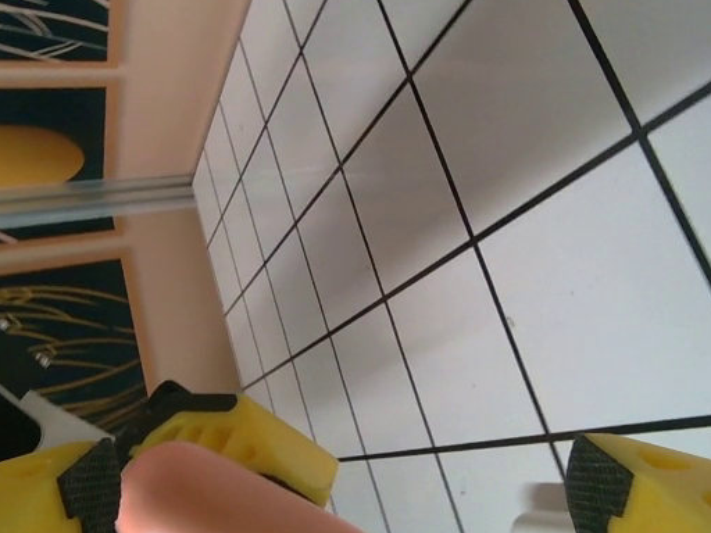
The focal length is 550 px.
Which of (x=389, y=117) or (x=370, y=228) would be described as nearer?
(x=389, y=117)

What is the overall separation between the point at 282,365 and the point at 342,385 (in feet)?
0.442

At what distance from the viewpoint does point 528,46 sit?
23.3 cm

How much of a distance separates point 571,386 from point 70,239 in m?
0.725

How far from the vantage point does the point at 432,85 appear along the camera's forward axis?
291 millimetres

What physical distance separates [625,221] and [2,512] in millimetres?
209

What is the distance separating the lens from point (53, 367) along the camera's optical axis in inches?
27.50

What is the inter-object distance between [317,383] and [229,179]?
10.35 inches

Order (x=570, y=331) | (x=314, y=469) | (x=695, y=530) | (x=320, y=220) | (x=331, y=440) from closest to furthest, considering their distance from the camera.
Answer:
1. (x=695, y=530)
2. (x=314, y=469)
3. (x=570, y=331)
4. (x=320, y=220)
5. (x=331, y=440)

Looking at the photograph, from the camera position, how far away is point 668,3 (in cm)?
18.2

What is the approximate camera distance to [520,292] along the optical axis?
26.0cm

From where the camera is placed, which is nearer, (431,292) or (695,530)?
(695,530)

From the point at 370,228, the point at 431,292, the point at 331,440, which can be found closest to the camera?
the point at 431,292

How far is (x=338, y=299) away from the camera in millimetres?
427

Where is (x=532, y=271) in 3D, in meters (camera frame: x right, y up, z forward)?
(0.080, -0.002, 0.252)

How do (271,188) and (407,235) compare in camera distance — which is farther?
(271,188)

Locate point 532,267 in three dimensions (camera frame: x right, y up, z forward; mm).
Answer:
(80, 0, 251)

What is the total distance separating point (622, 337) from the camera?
21.7 cm

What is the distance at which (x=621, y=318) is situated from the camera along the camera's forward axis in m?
0.217

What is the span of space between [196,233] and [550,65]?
69.6 cm

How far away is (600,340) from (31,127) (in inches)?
25.18

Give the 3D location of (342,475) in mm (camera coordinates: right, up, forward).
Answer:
(-12, -180, 473)

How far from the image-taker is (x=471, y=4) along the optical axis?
25.7cm
